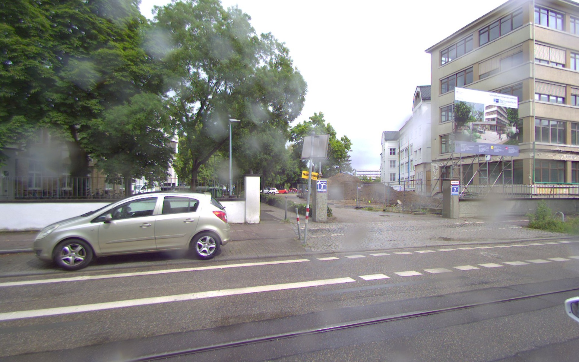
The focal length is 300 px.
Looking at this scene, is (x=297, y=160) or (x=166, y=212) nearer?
(x=166, y=212)

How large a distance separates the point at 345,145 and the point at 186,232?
3717 centimetres

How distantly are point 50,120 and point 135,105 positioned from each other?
5108 mm

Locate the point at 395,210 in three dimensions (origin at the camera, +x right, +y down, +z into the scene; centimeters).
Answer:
(661, 166, 1892)

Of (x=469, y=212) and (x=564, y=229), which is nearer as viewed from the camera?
(x=564, y=229)

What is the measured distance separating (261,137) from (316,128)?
24180mm

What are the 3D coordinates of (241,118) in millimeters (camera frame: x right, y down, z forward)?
(-2772, -3461, 16458)

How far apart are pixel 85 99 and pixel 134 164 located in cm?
415

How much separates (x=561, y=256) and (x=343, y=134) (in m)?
36.6

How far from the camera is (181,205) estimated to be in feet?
21.3

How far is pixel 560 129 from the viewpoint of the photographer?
108ft

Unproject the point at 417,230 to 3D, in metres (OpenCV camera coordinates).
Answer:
(4.72, 1.72, 11.17)

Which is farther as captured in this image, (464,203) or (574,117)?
(574,117)

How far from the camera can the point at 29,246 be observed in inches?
378

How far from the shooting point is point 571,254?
275 inches

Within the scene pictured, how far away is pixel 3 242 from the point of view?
300 inches

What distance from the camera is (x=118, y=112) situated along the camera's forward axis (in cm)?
1558

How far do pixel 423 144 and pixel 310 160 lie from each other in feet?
169

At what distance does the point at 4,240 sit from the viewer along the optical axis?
787cm

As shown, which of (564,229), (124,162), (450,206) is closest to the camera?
(564,229)

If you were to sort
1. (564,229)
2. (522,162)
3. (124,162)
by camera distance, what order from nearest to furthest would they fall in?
(564,229), (124,162), (522,162)

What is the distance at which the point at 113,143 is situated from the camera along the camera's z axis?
808 inches

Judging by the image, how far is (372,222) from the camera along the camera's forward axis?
40.8ft
